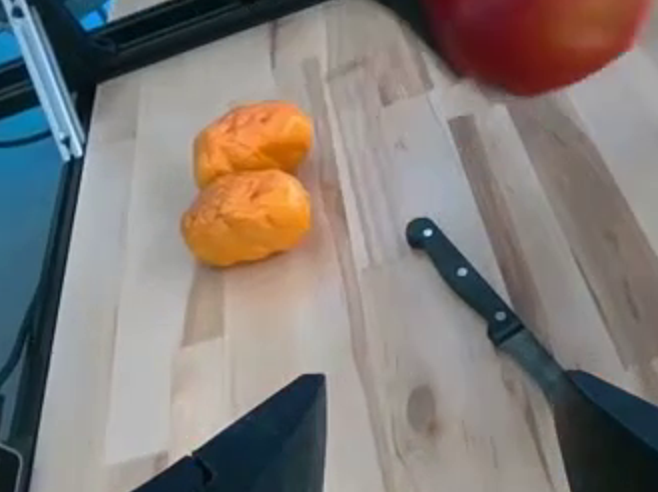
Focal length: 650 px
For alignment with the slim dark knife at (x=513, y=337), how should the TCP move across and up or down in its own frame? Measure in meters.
right: 0.057, then down: 0.098
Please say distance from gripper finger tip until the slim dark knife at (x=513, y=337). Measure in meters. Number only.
0.260
